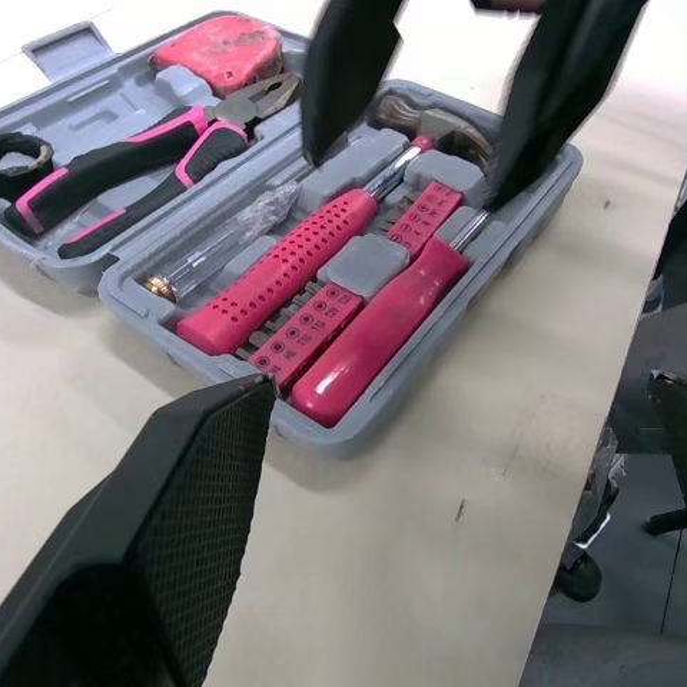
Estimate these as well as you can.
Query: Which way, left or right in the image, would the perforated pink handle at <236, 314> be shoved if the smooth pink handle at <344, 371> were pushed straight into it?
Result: left
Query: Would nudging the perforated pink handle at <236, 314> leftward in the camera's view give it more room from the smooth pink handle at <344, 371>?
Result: yes
